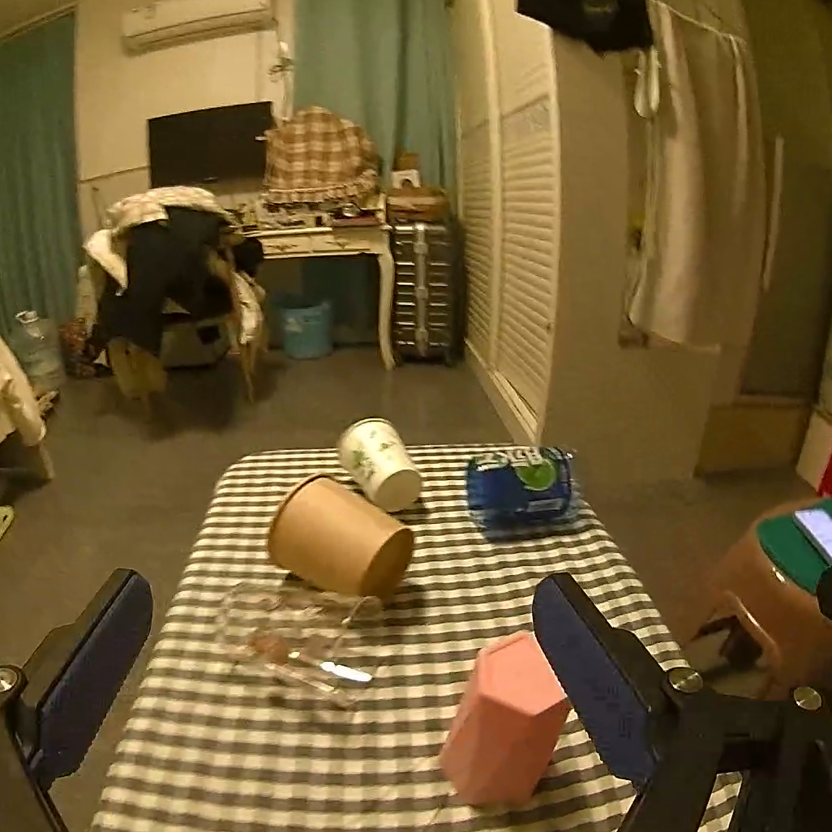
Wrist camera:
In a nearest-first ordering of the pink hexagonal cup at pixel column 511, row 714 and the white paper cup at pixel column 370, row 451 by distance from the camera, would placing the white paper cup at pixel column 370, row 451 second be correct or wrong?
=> correct
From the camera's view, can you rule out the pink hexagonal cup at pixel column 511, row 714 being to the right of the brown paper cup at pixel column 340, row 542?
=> no
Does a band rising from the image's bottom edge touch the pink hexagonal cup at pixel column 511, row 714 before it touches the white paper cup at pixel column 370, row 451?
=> yes
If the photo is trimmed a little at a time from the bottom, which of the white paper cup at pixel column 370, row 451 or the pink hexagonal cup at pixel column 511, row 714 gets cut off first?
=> the pink hexagonal cup
